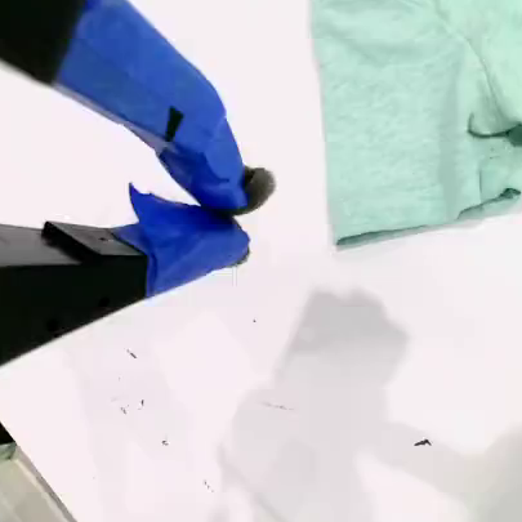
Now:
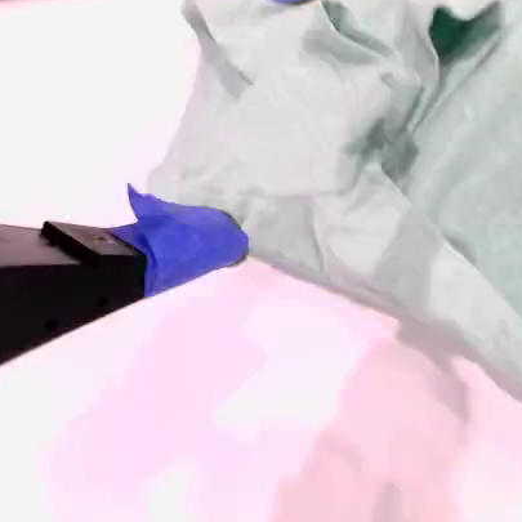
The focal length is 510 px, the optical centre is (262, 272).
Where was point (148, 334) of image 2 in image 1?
[289, 78]
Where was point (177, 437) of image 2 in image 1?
[304, 202]
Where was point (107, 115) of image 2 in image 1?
out of view
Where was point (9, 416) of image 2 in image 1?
[92, 157]
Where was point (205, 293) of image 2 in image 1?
[379, 33]
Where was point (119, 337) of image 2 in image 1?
[247, 77]
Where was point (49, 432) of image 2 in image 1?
[140, 179]
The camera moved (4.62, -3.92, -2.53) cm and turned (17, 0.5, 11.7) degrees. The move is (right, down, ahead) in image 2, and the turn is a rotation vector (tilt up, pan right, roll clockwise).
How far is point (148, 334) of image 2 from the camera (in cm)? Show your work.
Same point in image 1: (289, 78)
Lens distortion: small
With the camera's turn undone = (289, 78) rotated by (-17, -0.5, -11.7) degrees = (260, 236)
Parallax in x = 260 − 148 = 112 px
Pixels from centre = 260 − 262 = -2 px
Depth = (focal length × move right − pixels from centre × move ahead) ÷ parallax = (510 × 4.62 − (-2) × (-2.53)) ÷ 112 = (2356.2 − 5.06) ÷ 112 = 2351.14 ÷ 112 = 21.0 cm
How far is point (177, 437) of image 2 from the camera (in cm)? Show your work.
Same point in image 1: (304, 202)
Lens distortion: small
With the camera's turn undone = (304, 202) rotated by (-17, -0.5, -11.7) degrees = (300, 347)
Parallax in x = 300 − 177 = 123 px
Pixels from centre = 300 − 262 = 38 px
Depth = (focal length × move right − pixels from centre × move ahead) ÷ parallax = (510 × 4.62 − 38 × (-2.53)) ÷ 123 = (2356.2 − (-96.14)) ÷ 123 = 2452.34 ÷ 123 = 19.9 cm
